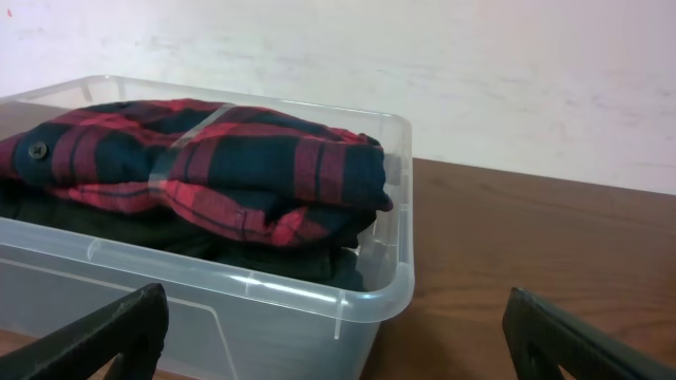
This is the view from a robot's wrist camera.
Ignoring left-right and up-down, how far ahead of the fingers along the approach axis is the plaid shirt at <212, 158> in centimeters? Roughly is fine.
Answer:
13 cm
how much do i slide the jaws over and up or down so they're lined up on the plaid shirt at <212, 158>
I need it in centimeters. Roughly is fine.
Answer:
8 cm left and 0 cm up
